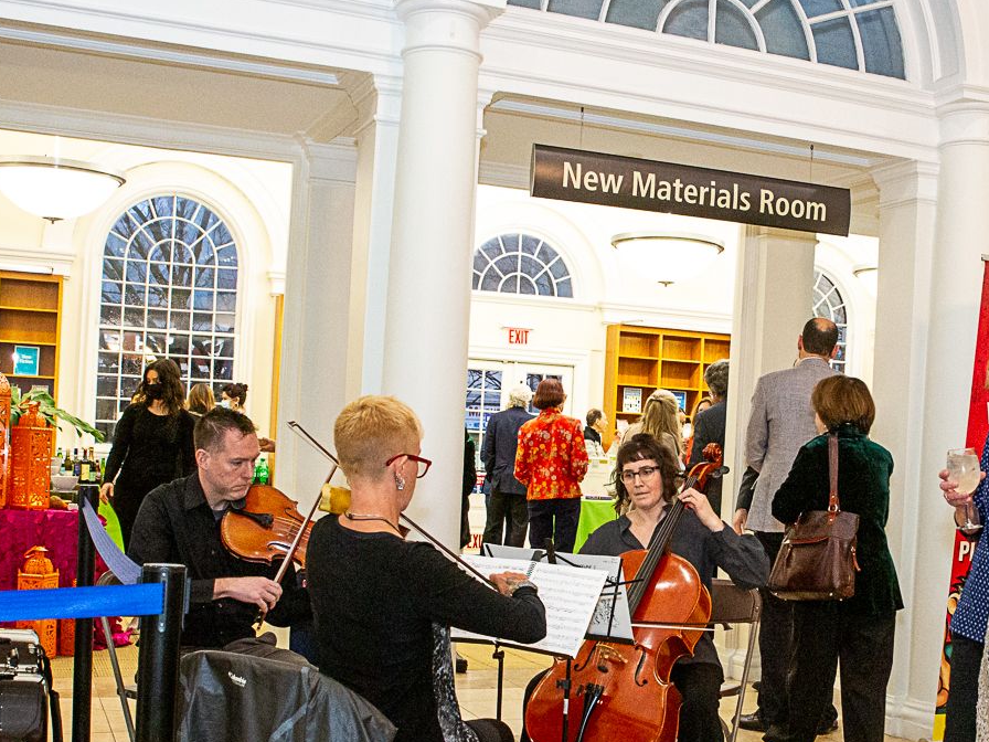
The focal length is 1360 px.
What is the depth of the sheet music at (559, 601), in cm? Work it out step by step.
Edge pixels: (464, 558), (607, 579)
True span: about 35.9 cm
Span in pixels = sqrt((607 - 464)^2 + (579 - 558)^2) = 145 px
Depth = focal length * true span / span in pixels = 1360 * 35.9 / 145 = 336.7 cm
